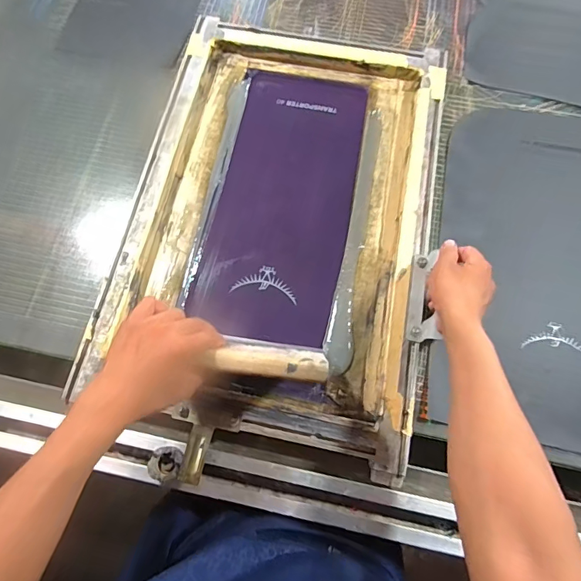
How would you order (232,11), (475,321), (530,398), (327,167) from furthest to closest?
(232,11) → (327,167) → (530,398) → (475,321)

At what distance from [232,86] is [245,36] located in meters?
0.089

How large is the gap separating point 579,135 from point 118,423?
766mm

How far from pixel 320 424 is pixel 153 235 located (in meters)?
0.352

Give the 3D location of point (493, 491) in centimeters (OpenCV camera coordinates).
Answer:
(16.0, 15.9, 34.4)

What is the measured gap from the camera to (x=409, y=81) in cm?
70.7

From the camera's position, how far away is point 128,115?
2.245 feet

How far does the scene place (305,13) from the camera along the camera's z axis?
758 mm

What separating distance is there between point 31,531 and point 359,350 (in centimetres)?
39.6

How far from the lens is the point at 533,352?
0.577 meters

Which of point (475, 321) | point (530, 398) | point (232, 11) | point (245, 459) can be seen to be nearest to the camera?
point (475, 321)

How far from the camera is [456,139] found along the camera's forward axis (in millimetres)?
675

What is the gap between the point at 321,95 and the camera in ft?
2.294

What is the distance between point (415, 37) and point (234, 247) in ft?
1.642

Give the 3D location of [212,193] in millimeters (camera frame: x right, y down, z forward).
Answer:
(-121, -149, 637)

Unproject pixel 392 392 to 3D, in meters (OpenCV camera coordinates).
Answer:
(0.124, 0.125, 0.527)

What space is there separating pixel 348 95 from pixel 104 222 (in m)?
0.440

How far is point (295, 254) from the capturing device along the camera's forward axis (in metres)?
0.607

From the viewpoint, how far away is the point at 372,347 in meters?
0.567

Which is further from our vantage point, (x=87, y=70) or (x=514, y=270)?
(x=87, y=70)

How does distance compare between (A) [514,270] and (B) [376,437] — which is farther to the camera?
(A) [514,270]

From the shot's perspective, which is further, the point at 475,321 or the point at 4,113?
the point at 4,113

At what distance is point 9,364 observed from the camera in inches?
50.29
